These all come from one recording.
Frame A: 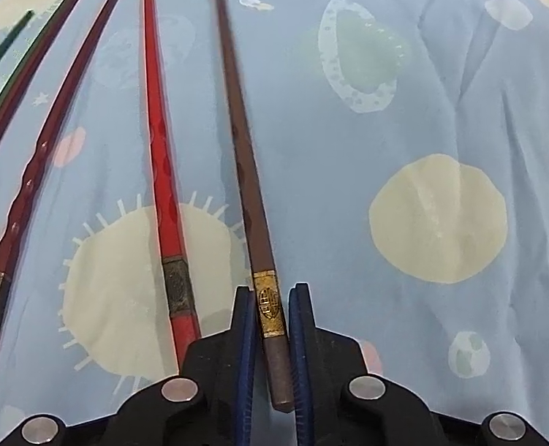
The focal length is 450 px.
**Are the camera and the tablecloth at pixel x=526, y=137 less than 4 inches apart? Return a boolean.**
false

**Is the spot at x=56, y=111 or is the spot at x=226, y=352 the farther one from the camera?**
the spot at x=56, y=111

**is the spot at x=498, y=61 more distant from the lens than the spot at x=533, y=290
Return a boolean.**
true

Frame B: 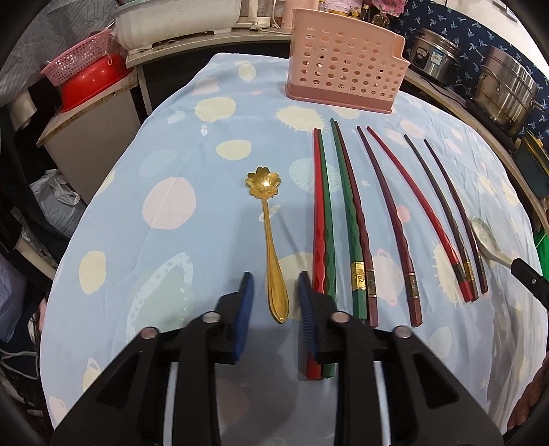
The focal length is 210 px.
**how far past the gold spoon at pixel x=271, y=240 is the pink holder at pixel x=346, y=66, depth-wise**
3.1 inches

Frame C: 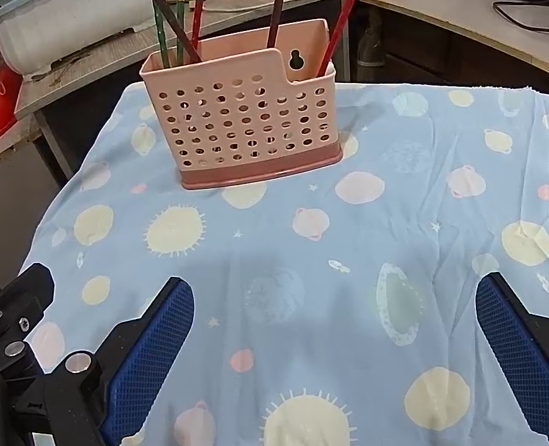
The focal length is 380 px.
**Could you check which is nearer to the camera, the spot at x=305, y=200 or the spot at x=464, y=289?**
the spot at x=464, y=289

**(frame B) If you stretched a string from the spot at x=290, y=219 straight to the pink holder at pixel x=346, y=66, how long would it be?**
9.6 inches

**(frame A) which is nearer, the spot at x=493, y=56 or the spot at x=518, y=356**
the spot at x=518, y=356

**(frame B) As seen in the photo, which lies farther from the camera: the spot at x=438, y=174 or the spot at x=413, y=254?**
the spot at x=438, y=174

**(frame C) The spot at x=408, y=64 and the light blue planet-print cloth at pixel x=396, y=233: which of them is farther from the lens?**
the spot at x=408, y=64

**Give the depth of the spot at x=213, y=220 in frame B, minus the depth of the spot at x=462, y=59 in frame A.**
-0.9 inches

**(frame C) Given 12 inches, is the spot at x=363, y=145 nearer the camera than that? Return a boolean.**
false

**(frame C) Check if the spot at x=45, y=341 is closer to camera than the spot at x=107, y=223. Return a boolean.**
true

